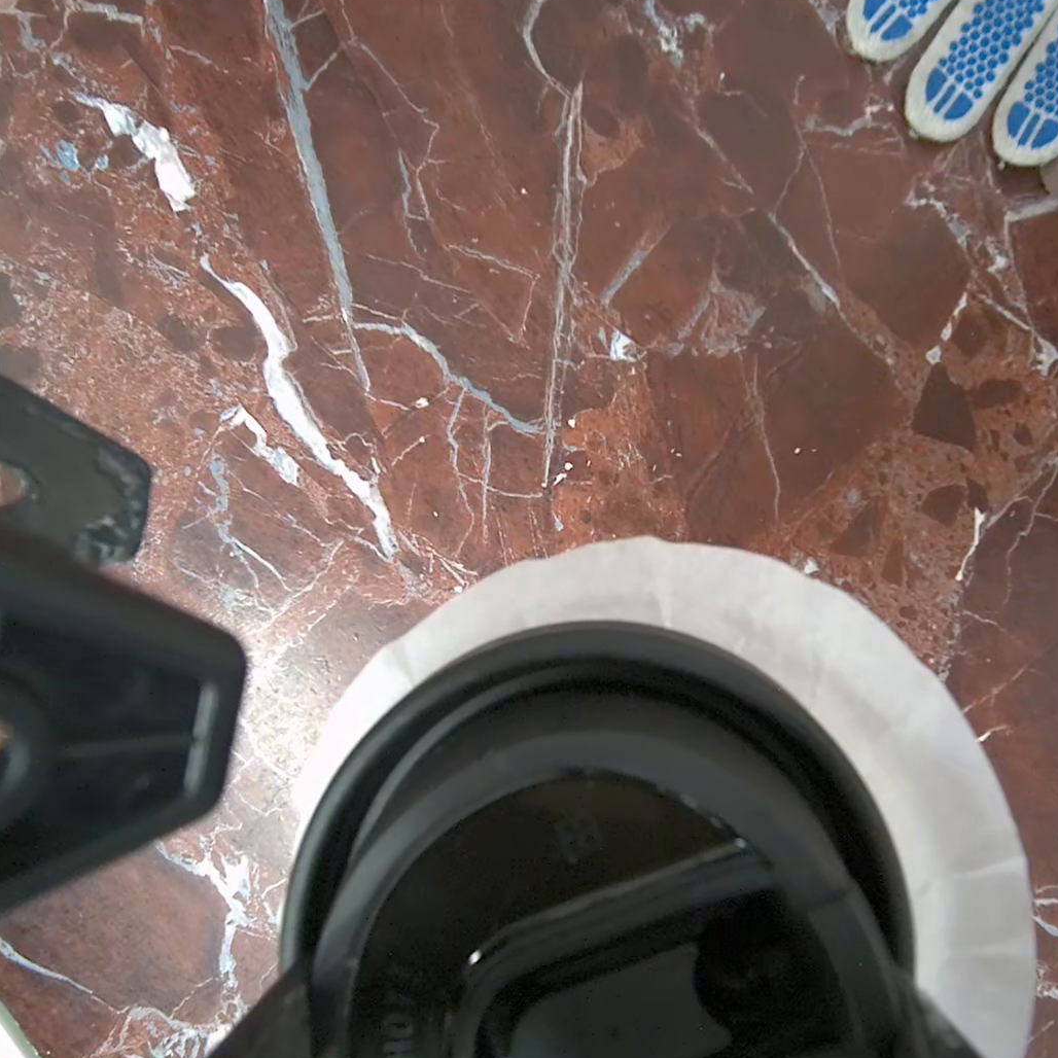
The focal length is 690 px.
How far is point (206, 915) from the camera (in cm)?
27.8
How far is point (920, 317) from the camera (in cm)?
26.7
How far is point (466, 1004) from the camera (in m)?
0.08
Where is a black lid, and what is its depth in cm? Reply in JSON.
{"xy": [701, 1016], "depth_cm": 8.4}
